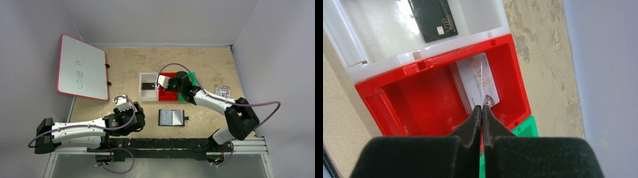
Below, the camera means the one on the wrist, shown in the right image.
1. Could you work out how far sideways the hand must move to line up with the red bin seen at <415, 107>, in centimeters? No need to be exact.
9 left
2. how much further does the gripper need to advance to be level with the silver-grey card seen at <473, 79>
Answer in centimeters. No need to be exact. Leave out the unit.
8
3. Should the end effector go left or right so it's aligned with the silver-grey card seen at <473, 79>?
left
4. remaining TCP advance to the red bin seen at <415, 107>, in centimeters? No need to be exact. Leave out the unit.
4
